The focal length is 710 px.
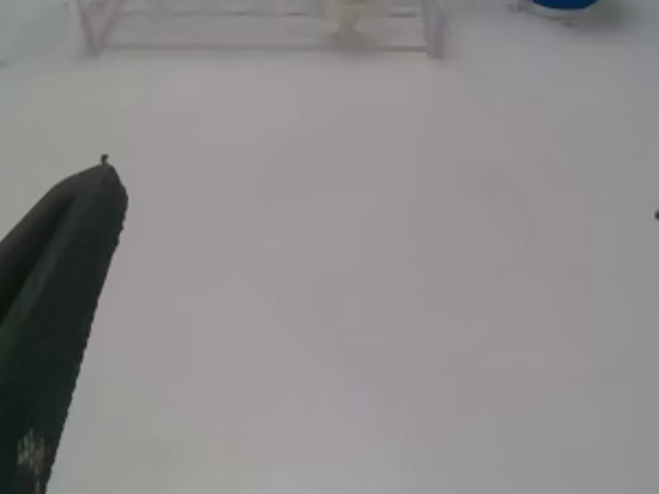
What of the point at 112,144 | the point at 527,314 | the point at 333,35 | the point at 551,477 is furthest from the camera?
the point at 333,35

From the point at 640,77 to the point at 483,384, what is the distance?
0.27 m

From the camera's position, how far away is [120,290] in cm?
32.4

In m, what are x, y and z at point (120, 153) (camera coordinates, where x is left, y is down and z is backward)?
(0.117, -0.052, -0.395)

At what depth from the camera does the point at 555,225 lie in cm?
35.3

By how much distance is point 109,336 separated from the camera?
306 mm

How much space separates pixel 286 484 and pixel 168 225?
0.492 ft

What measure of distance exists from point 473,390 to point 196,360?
0.11 m

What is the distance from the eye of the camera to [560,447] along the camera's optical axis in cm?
26.9

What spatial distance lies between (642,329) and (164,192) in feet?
0.79

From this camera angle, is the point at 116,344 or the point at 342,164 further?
the point at 342,164

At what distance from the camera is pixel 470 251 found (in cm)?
34.1

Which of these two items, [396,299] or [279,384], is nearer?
[279,384]

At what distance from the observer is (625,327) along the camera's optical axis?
0.31 meters

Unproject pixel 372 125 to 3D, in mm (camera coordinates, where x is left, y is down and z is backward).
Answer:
(-26, -72, -414)

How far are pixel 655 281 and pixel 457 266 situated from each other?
92mm

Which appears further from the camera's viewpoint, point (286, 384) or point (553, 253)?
point (553, 253)

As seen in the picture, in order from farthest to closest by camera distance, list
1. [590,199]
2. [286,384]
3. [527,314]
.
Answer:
[590,199] → [527,314] → [286,384]

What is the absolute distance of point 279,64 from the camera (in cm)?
46.1

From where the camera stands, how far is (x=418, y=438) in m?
0.27

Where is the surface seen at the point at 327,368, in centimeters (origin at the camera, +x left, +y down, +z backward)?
(0.1, 5.0, -29.5)

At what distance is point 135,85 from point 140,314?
18.8 centimetres

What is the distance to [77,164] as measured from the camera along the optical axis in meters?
0.39
